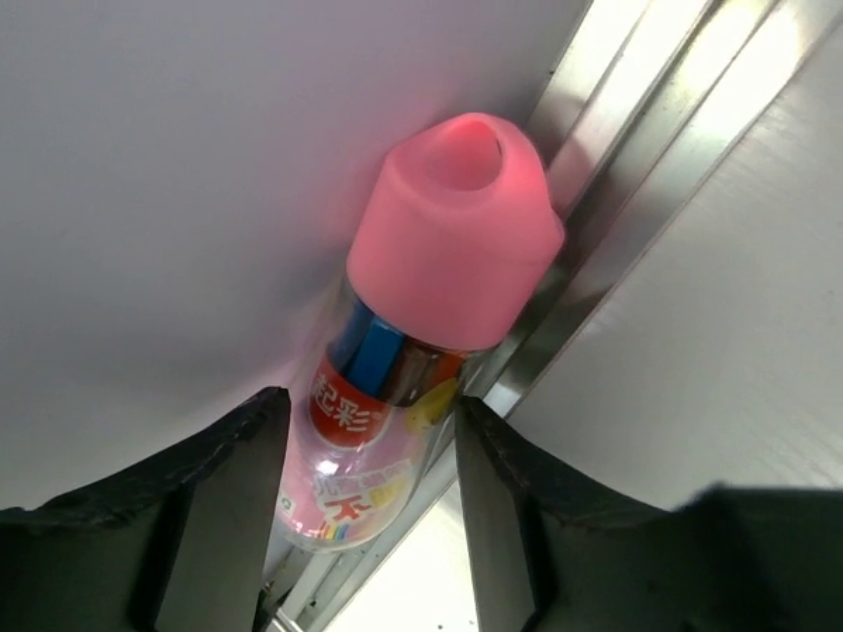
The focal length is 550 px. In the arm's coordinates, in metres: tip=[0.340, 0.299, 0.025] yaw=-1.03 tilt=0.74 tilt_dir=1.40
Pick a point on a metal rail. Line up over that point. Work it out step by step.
Metal rail: pixel (618, 185)
Where the gripper would land: (370, 404)
Gap right in the picture ≈ 0.050 m
Gap up in the picture ≈ 0.060 m
Picture right, in the arm's axes = (cos(yaw), sin(yaw)) = (cos(-1.03), sin(-1.03)) = (0.515, -0.857)
Picture up, in the arm's axes = (-sin(yaw), cos(yaw)) = (0.857, 0.515)
Move = gap right × picture right + gap up × picture up = 0.050 × (0.515, -0.857) + 0.060 × (0.857, 0.515) = (0.077, -0.012) m
Goal = tip + move = (0.340, 0.299) + (0.077, -0.012) = (0.417, 0.287) m
Distance to move = √(0.077² + (-0.012)²) = 0.078 m
Lined up before the move (within 0.02 m)? 0.078 ≥ 0.02, so no
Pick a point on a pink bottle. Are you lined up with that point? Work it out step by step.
Pink bottle: pixel (400, 366)
Where the gripper would land: (370, 404)
Gap right in the picture ≈ 0.015 m
Gap up in the picture ≈ 0.020 m
Picture right, in the arm's axes = (cos(yaw), sin(yaw)) = (cos(-1.03), sin(-1.03)) = (0.515, -0.857)
Picture up, in the arm's axes = (-sin(yaw), cos(yaw)) = (0.857, 0.515)
Move = gap right × picture right + gap up × picture up = 0.015 × (0.515, -0.857) + 0.020 × (0.857, 0.515) = (0.025, -0.003) m
Goal = tip + move = (0.340, 0.299) + (0.025, -0.003) = (0.365, 0.296) m
Distance to move = √(0.025² + (-0.003)²) = 0.025 m
Lined up (within 0.02 m)? 0.025 ≥ 0.02, so no
